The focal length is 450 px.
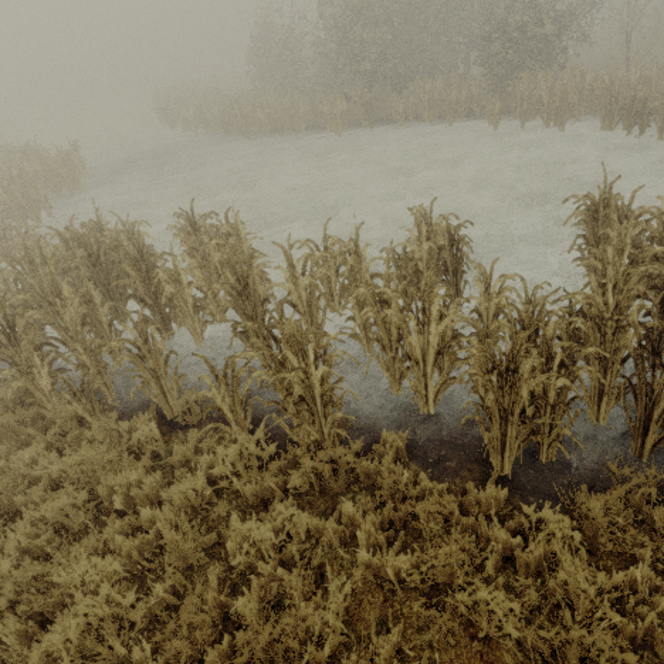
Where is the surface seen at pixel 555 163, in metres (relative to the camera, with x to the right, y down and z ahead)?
(6.87, -5.17, 12.94)

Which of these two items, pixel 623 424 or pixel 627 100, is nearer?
pixel 623 424

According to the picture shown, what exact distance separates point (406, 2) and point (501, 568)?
26.7 metres

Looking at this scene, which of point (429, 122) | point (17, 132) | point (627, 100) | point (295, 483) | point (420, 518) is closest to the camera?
point (420, 518)

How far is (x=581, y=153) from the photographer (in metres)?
13.3

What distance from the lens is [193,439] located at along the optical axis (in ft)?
20.2

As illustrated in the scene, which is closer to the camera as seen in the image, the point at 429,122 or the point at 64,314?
the point at 64,314

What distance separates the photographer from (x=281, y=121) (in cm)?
2228

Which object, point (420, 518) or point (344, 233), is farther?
point (344, 233)

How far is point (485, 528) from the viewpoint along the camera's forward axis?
4.09 metres

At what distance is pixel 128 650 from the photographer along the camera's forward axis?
4.31 m

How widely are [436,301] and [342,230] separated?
7206 millimetres

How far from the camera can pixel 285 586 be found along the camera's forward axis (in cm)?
441

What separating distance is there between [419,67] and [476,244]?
18.2 meters

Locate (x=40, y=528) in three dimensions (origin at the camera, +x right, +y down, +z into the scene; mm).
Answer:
(-3108, 2091, 5444)

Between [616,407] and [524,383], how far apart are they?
6.73 ft

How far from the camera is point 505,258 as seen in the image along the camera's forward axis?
8847 mm

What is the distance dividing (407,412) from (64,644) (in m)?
3.88

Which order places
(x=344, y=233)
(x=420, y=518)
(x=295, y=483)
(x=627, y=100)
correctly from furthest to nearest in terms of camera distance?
(x=627, y=100)
(x=344, y=233)
(x=295, y=483)
(x=420, y=518)

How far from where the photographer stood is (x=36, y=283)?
357 inches

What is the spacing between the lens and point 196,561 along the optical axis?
4.82 m

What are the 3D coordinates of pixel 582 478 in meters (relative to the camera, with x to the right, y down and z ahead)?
(2.62, 1.52, 4.61)

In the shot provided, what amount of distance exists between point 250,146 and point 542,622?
73.1ft
